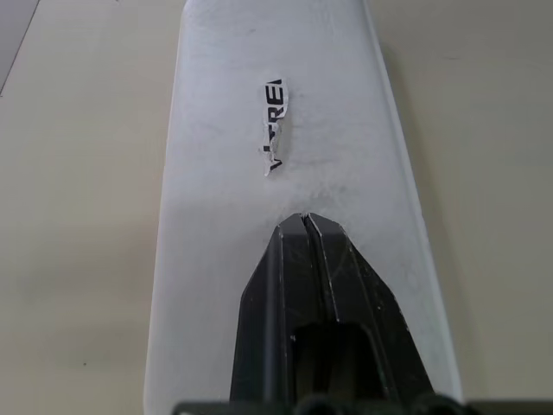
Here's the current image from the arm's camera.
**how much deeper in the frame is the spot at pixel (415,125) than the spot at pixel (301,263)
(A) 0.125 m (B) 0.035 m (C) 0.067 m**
C

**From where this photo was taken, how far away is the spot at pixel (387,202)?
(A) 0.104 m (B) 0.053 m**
A

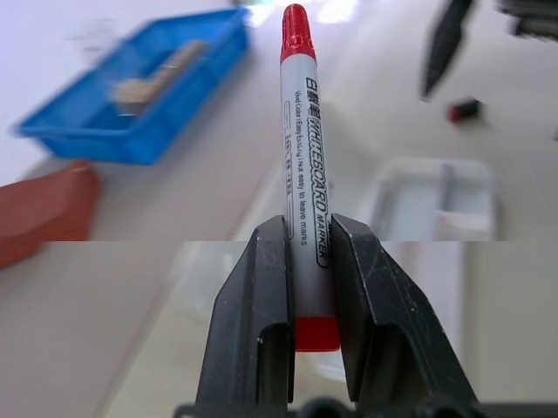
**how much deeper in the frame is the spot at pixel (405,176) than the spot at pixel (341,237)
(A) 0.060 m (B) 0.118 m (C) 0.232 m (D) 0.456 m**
C

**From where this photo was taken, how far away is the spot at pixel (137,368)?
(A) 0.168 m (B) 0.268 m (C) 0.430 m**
B

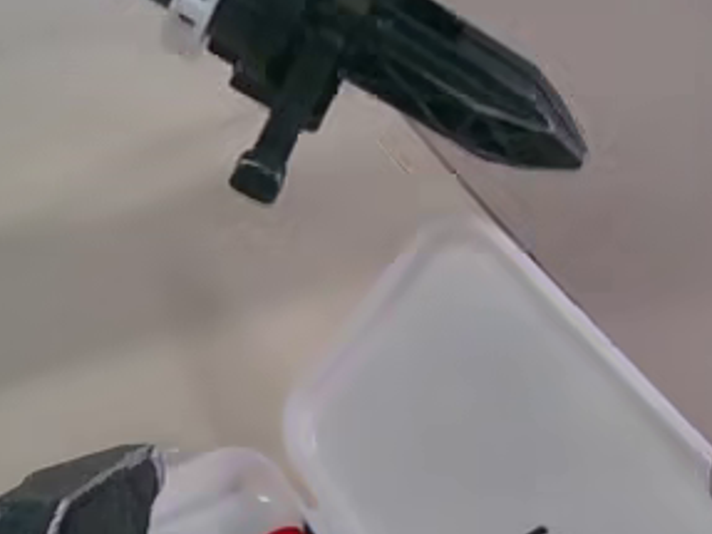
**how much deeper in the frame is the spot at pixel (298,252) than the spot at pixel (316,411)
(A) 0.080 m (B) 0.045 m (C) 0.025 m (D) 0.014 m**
A

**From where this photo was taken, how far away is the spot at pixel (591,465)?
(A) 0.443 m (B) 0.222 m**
B

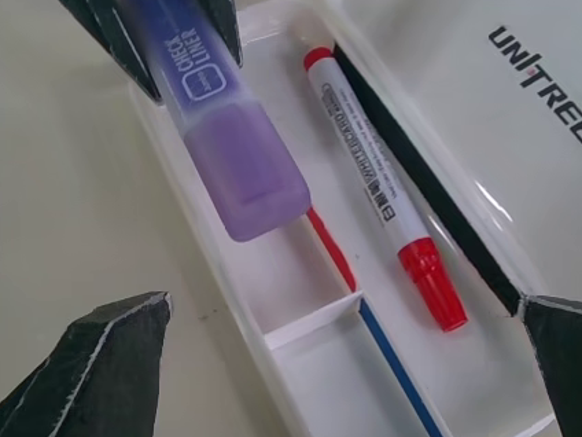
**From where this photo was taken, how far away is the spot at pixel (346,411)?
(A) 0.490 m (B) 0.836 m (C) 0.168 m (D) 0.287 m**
C

